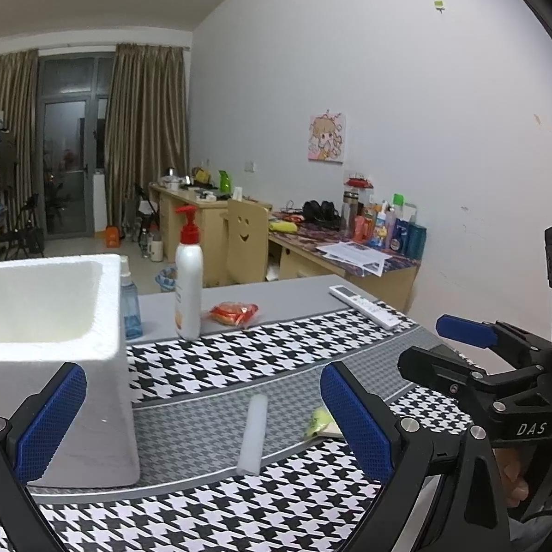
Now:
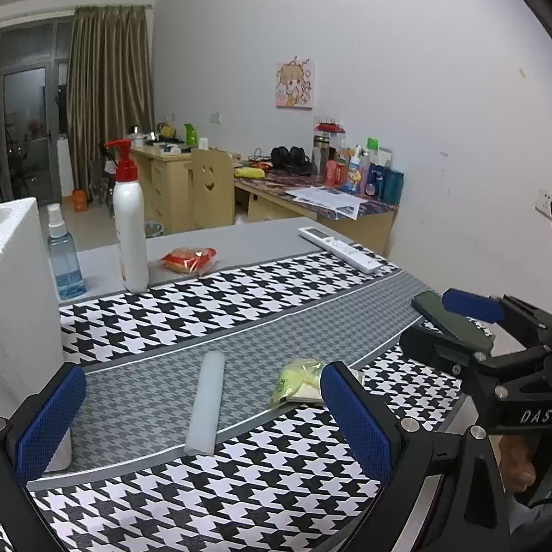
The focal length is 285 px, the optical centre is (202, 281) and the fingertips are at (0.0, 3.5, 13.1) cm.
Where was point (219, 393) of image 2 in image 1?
[263, 427]
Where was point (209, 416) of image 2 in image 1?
[256, 445]
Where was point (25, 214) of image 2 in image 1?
[118, 272]
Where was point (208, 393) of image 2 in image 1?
[255, 427]
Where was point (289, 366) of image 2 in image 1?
[320, 408]
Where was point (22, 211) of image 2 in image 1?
[114, 269]
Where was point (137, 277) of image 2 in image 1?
[191, 327]
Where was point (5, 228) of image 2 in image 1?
[108, 286]
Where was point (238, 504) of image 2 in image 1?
[277, 513]
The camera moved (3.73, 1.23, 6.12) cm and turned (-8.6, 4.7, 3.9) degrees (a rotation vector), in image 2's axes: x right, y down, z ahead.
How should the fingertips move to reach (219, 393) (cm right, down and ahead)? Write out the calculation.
Same point in image 1: (263, 427)
Lens distortion: too large to triangulate
Estimated depth ≈ 24.0 cm
Right of the camera ≈ 1.4 cm
Down from the camera ≈ 10.0 cm
Offset = (right, down, depth) − fingertips = (1.4, 10.0, 24.0) − (0.0, 3.5, 13.1) = (1.4, 6.5, 10.9) cm
Is that point where the fingertips would close? no
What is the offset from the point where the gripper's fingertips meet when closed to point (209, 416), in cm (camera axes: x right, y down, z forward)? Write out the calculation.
Same point in image 1: (256, 445)
Lens distortion: too large to triangulate
Estimated depth ≈ 21.6 cm
Right of the camera ≈ 0.5 cm
Down from the camera ≈ 11.2 cm
Offset = (right, down, depth) − fingertips = (0.5, 11.2, 21.6) − (0.0, 3.5, 13.1) = (0.5, 7.7, 8.5) cm
Is that point where the fingertips would close? no
